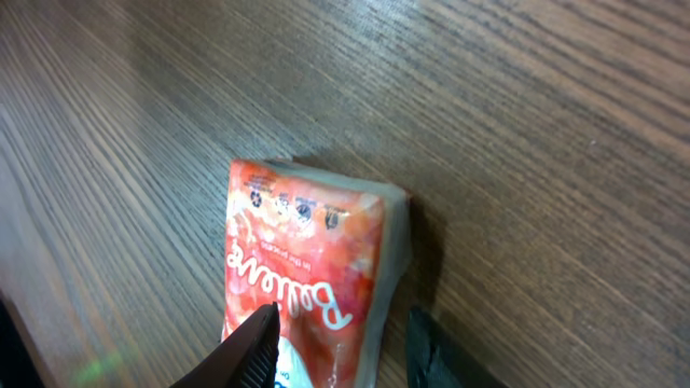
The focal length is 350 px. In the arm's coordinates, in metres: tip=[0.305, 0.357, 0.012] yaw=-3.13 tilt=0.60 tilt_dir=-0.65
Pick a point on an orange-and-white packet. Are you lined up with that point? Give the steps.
Orange-and-white packet: pixel (317, 222)
Where the gripper would land, going straight down: (341, 321)
Error right in the image ≈ -0.002 m
Error up in the image ≈ 0.028 m
Image right, in the arm's axes = (cos(yaw), sin(yaw)) = (cos(-3.13), sin(-3.13)) = (-1.000, -0.012)
Image up, in the arm's axes = (-sin(yaw), cos(yaw)) = (0.012, -1.000)
Move = error right × image right + error up × image up = -0.002 × (-1.000, -0.012) + 0.028 × (0.012, -1.000) = (0.002, -0.028) m
New position = tip + move = (0.305, 0.357) + (0.002, -0.028) = (0.307, 0.329) m
Distance to move = √(0.002² + (-0.028)²) = 0.028 m
Lined up (within 0.02 m)? 0.028 ≥ 0.02, so no
